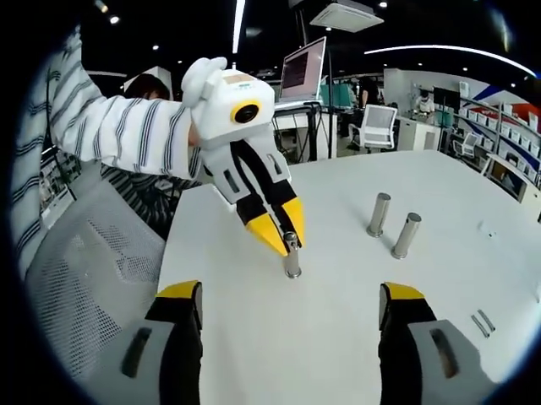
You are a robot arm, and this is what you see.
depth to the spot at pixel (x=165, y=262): 22 cm.
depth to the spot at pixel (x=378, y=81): 416 cm.
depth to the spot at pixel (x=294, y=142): 241 cm.
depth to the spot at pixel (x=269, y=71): 407 cm.
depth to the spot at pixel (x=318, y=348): 12 cm.
